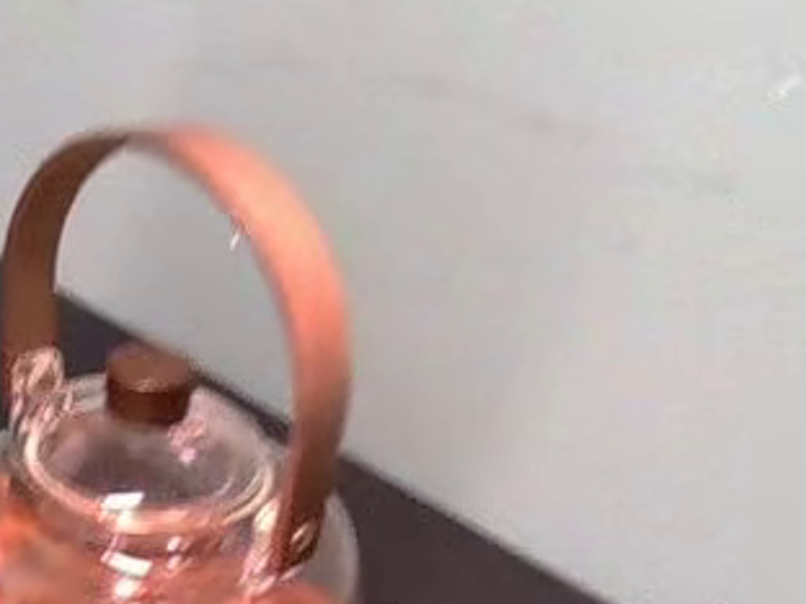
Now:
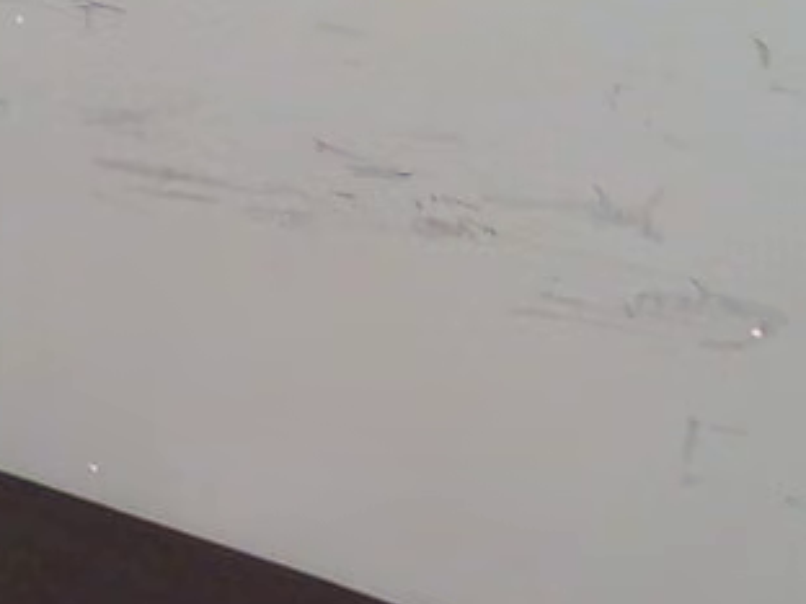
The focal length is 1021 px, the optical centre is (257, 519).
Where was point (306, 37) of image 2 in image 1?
out of view
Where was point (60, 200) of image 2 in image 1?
[775, 308]
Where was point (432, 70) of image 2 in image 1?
out of view
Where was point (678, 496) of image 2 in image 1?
out of view
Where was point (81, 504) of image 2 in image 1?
out of view
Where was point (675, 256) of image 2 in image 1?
out of view
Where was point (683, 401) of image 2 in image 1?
out of view
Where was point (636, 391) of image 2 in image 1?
out of view
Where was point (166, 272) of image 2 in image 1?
out of view
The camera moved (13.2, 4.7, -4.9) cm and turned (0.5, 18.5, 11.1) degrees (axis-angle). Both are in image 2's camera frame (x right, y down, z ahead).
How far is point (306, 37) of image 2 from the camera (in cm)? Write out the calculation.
Match in image 1: out of view, so can't triangulate
Estimated depth ~ 38.5 cm
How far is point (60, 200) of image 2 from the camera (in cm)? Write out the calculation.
Match in image 1: (775, 308)
Lens distortion: small
Corrected for the turn = (775, 308) rotated by (-0.5, -18.5, -11.1) degrees = (366, 280)
Shift in x = 366 - 60 = 306 px
Pixels from centre = 366 - 257 = 109 px
Depth = (focal length * move right - pixels from centre * move ahead) / shift = (1021 * 13.2 - 109 * (-4.9)) / 306 = (13477.2 - (-534.1)) / 306 = 14011.3 / 306 = 45.8 cm
